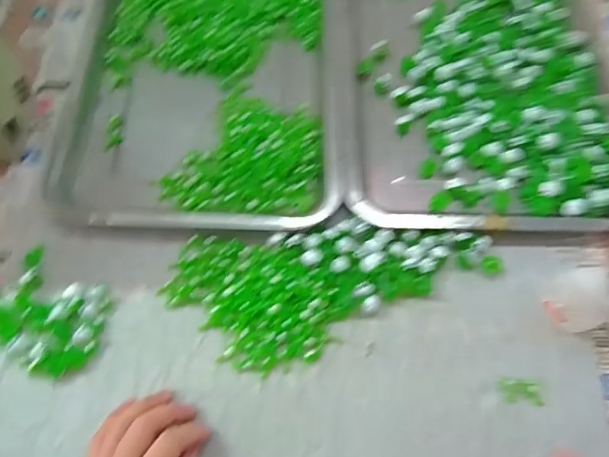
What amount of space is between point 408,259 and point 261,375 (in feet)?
0.506

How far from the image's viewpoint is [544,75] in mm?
489

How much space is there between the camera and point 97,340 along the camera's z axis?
366 millimetres

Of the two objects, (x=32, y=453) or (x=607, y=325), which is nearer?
(x=32, y=453)

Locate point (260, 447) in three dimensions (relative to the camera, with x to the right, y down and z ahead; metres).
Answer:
(-0.033, 0.160, 0.346)

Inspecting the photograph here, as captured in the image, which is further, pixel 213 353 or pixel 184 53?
pixel 184 53

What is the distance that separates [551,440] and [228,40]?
1.492ft

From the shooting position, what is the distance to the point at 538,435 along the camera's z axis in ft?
1.198

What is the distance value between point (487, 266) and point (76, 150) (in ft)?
1.256

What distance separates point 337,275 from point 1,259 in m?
0.287

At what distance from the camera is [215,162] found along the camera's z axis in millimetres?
430

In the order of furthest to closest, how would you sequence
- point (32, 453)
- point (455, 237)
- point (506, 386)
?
point (455, 237), point (506, 386), point (32, 453)

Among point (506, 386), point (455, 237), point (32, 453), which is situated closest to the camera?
point (32, 453)

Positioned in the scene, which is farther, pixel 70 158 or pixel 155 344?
pixel 70 158

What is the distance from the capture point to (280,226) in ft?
1.332

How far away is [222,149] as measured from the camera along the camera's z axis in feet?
1.429

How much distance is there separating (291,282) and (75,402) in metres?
0.187

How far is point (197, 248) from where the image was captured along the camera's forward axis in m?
0.401

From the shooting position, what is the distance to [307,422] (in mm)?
354

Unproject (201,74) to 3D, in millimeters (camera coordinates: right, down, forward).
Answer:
(-109, -162, 490)

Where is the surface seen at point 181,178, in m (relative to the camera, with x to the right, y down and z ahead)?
(-0.113, -0.045, 0.426)

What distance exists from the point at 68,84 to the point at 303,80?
23.7cm

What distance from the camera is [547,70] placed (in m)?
0.489
